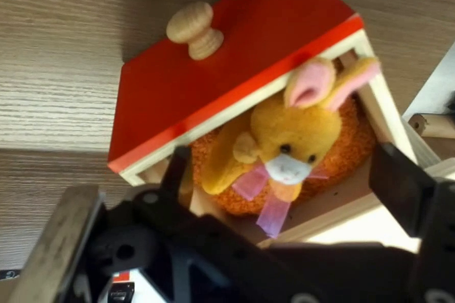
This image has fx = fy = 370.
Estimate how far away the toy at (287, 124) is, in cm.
15.2
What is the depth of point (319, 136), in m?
0.15
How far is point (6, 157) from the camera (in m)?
0.28
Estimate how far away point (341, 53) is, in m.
0.14
